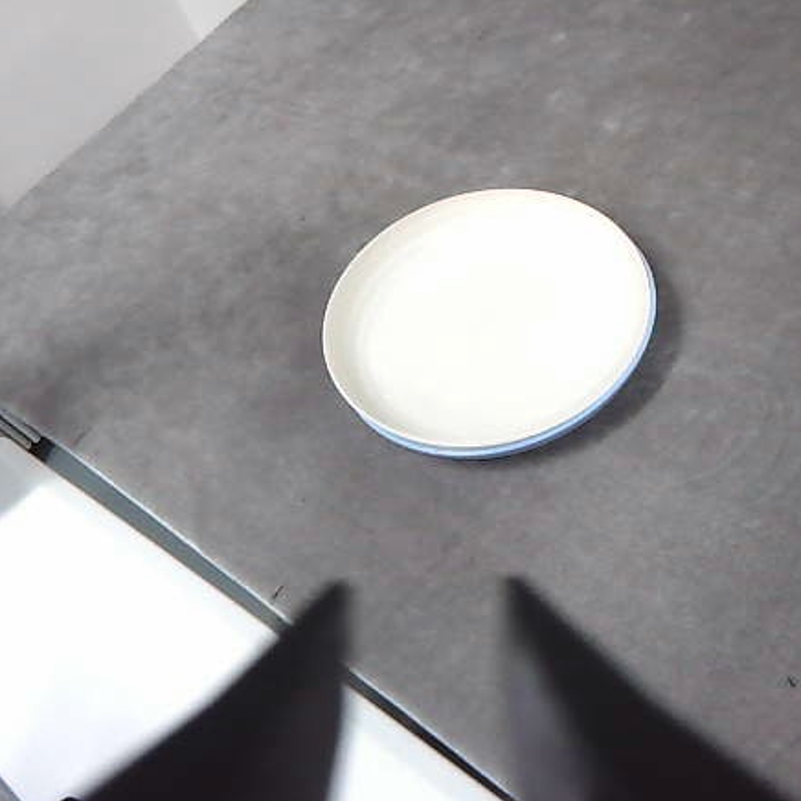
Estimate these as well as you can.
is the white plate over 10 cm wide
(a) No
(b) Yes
(b)
